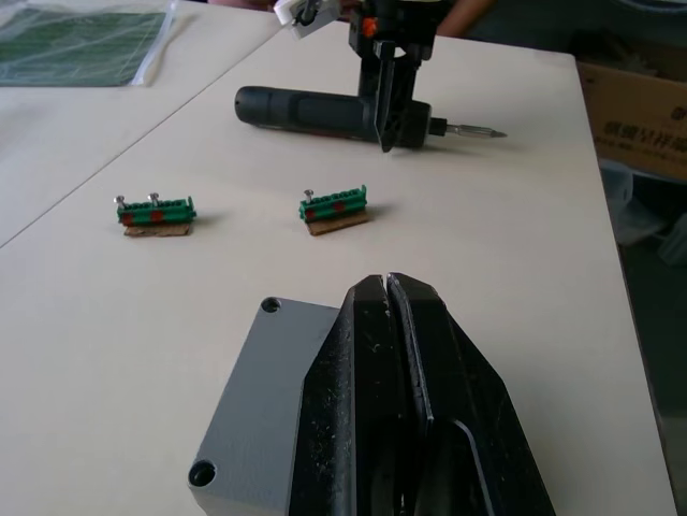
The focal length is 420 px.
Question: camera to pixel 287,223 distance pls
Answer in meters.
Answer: Approximately 0.300 m

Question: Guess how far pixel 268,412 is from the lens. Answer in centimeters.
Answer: Approximately 14.5 cm

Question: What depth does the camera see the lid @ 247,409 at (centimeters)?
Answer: Approximately 14.6 cm

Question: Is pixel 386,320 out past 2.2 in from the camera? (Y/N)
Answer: Y

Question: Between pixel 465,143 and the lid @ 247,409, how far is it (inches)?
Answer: Approximately 12.4 in

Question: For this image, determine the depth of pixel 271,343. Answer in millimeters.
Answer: Approximately 165 mm

